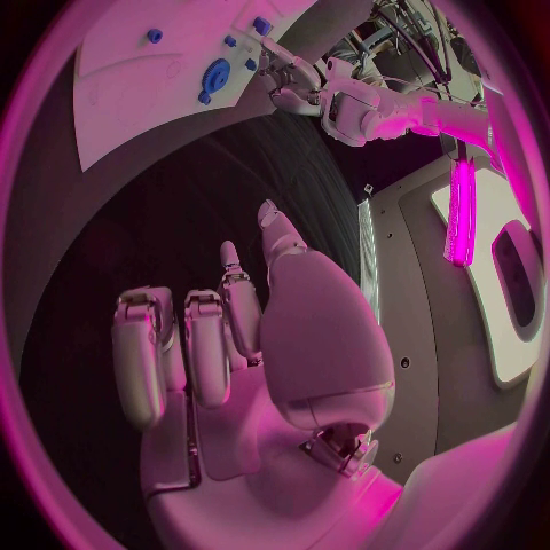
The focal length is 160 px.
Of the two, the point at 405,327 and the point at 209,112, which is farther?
the point at 405,327

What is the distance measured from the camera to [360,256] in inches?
77.69

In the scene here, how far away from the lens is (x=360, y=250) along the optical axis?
2035 mm

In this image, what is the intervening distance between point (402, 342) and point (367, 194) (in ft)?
7.811

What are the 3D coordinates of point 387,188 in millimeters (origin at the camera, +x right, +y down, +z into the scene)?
(2163, -1281, 2198)

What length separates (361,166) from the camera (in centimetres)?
226.0

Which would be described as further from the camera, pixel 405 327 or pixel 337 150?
pixel 337 150

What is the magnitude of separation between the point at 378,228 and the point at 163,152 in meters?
2.525

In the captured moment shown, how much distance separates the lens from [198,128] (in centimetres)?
29.1

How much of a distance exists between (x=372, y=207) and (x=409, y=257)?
50.03 inches

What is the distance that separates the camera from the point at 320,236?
4.320ft

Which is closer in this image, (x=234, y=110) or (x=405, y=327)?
(x=234, y=110)

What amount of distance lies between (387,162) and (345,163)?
803 mm

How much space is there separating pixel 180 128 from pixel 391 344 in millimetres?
1670

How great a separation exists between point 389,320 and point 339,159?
7.617 feet

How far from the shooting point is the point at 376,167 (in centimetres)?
215.4

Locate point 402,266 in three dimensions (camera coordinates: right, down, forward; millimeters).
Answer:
(1464, -77, 1343)

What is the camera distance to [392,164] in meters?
1.978

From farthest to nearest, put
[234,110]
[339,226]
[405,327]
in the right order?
[339,226] → [405,327] → [234,110]

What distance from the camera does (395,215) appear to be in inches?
69.52

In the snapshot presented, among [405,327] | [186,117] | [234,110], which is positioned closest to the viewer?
[186,117]

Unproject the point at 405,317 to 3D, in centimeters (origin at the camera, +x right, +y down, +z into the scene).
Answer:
(123.3, 31.6, 108.0)

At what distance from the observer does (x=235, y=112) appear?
36.7 centimetres
